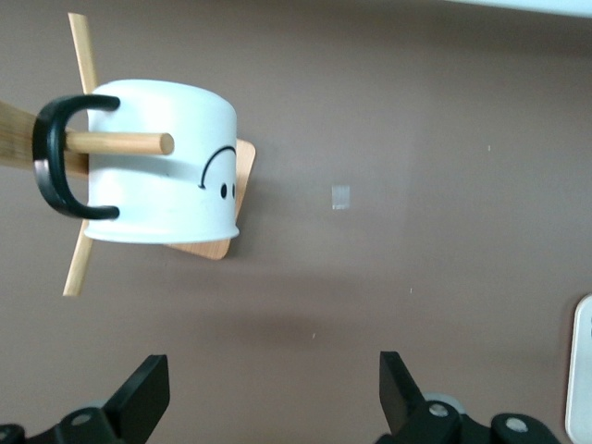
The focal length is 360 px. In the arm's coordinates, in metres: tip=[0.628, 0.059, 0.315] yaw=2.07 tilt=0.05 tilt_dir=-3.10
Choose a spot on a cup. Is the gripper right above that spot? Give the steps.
Cup: pixel (163, 177)
Spot straight below the gripper: (286, 261)
Error right in the picture ≈ -0.062 m
Error up in the picture ≈ 0.089 m
Picture right, in the arm's axes = (cos(yaw), sin(yaw)) = (cos(2.07), sin(2.07)) = (-0.479, 0.878)
Picture up, in the arm's axes = (-sin(yaw), cos(yaw)) = (-0.878, -0.479)
Move = error right × picture right + error up × picture up = -0.062 × (-0.479, 0.878) + 0.089 × (-0.878, -0.479) = (-0.048, -0.097) m
Goal = tip + move = (0.628, 0.059) + (-0.048, -0.097) = (0.580, -0.038) m
Distance to move = √((-0.048)² + (-0.097)²) = 0.108 m
Lined up (within 0.02 m)? 0.108 ≥ 0.02, so no
